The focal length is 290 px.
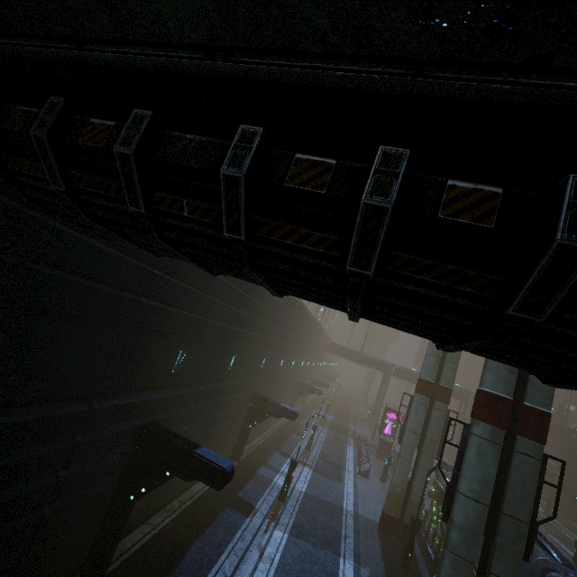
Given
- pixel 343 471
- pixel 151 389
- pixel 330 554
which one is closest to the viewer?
pixel 151 389

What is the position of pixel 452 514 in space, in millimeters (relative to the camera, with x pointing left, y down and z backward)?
(-5672, 7828, -10000)

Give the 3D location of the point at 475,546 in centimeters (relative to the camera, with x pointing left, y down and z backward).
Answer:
(-617, 852, -952)

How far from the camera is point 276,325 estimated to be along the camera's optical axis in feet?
72.4

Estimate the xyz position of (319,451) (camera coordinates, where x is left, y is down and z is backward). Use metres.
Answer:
(-3.22, 16.82, -29.83)

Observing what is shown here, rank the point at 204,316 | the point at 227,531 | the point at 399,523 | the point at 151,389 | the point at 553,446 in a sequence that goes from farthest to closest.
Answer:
the point at 553,446 → the point at 399,523 → the point at 227,531 → the point at 204,316 → the point at 151,389

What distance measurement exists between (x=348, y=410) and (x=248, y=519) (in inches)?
2016

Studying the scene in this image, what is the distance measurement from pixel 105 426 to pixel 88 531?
424 centimetres

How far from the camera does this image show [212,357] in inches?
560

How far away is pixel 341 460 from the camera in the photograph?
29.5 metres

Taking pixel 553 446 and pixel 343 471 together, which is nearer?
pixel 343 471

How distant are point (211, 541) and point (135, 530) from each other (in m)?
3.28

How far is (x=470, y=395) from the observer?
49.2m

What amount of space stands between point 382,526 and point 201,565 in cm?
1280

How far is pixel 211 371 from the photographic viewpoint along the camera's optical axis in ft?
47.9

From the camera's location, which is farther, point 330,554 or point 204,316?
point 330,554

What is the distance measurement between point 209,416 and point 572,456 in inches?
2186

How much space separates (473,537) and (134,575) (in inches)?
460

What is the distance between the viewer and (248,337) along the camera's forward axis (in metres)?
17.4

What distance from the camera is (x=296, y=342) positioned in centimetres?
3080

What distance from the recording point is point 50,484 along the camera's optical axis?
741 centimetres

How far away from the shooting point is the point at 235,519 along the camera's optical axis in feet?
48.7
